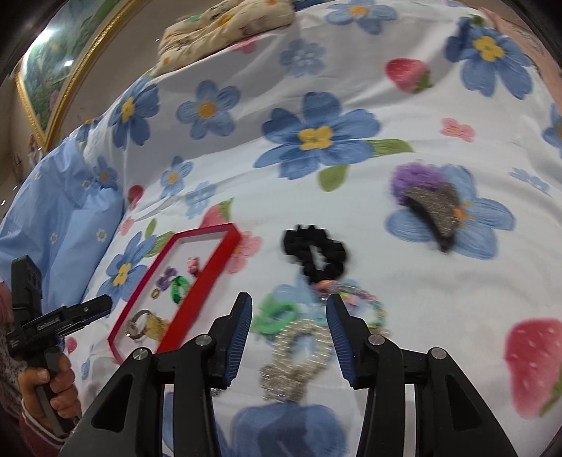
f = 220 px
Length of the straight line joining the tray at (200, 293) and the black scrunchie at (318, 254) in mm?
167mm
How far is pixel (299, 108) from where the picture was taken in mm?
474mm
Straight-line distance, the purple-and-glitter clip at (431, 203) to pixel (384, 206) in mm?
72mm
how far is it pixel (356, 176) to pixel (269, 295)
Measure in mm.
223mm
